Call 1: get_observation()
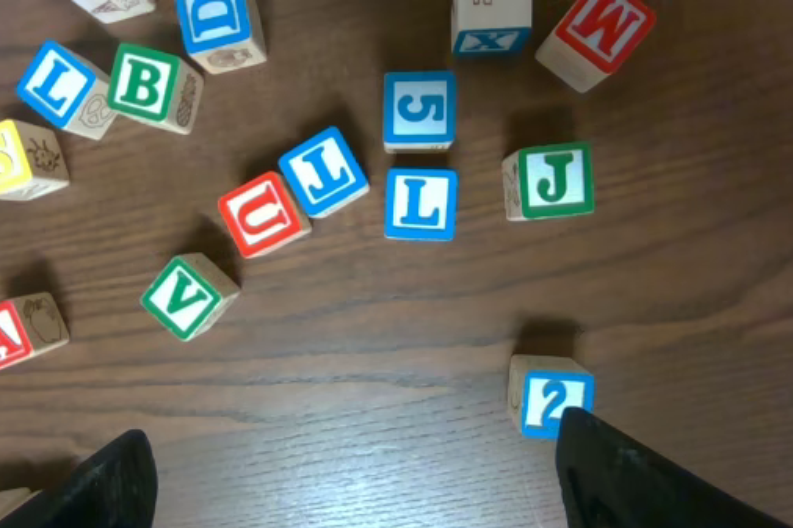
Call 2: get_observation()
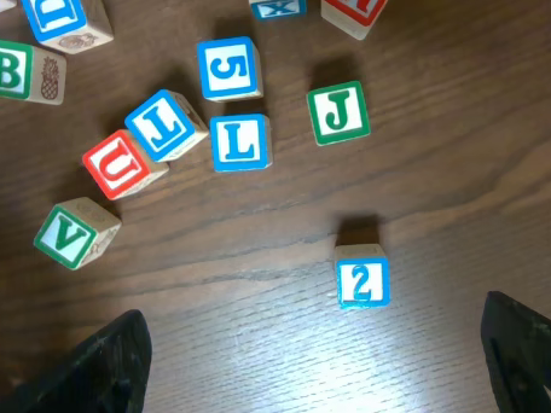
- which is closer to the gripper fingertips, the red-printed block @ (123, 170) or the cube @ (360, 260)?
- The cube
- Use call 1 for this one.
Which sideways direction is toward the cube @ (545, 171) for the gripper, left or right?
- Right
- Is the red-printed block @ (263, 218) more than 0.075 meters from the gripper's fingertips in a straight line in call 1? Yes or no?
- Yes
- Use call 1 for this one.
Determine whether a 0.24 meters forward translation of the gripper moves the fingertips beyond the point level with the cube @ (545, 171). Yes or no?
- Yes
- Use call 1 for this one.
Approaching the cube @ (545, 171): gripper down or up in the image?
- Up
